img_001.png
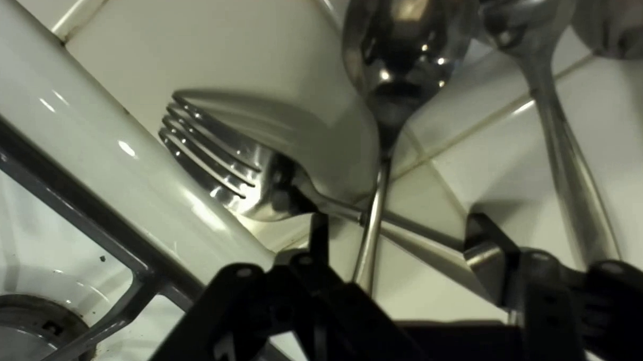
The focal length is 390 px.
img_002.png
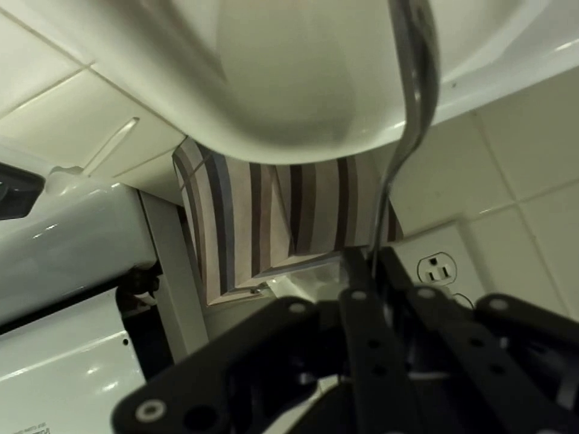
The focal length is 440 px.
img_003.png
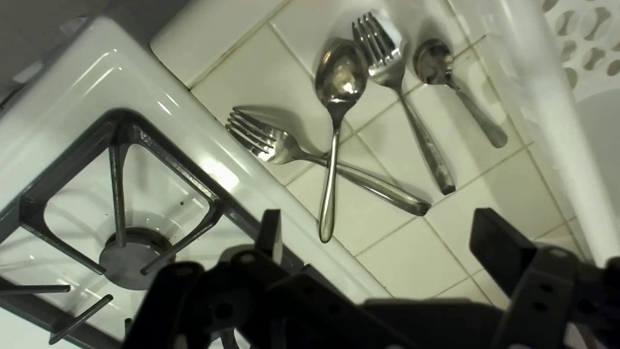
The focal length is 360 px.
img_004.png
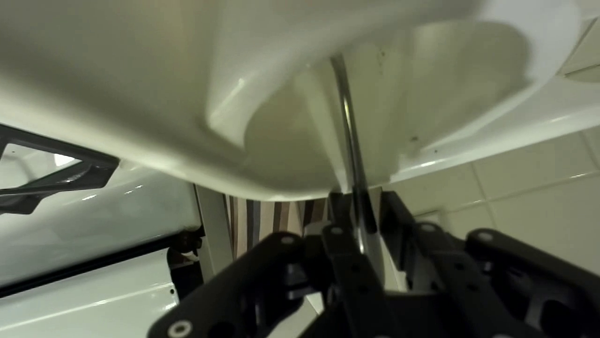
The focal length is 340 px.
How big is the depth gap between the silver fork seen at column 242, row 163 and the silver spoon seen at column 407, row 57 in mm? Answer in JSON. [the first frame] {"estimate_mm": 32}
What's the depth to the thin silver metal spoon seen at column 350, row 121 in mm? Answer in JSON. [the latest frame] {"estimate_mm": 169}
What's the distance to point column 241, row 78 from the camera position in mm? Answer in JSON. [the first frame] {"estimate_mm": 142}
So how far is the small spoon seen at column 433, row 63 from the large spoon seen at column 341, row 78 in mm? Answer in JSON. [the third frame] {"estimate_mm": 71}
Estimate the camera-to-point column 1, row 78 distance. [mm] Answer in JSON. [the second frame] {"estimate_mm": 252}
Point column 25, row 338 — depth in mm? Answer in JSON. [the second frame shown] {"estimate_mm": 377}
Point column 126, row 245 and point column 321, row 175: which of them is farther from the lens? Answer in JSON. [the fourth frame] {"estimate": "point column 126, row 245"}
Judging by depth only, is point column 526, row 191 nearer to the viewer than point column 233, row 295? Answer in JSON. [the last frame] {"estimate": false}
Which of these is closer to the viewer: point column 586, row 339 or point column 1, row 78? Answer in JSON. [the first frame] {"estimate": "point column 586, row 339"}
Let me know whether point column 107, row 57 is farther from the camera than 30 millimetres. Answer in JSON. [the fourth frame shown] {"estimate": true}
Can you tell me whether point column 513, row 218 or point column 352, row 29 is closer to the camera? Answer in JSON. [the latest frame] {"estimate": "point column 352, row 29"}
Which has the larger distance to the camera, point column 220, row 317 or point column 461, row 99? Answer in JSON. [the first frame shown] {"estimate": "point column 461, row 99"}
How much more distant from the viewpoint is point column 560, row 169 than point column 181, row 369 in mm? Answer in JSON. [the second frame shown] {"estimate_mm": 292}
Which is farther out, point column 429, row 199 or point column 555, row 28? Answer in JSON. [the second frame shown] {"estimate": "point column 429, row 199"}
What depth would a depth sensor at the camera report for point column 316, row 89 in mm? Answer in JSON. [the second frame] {"estimate_mm": 163}
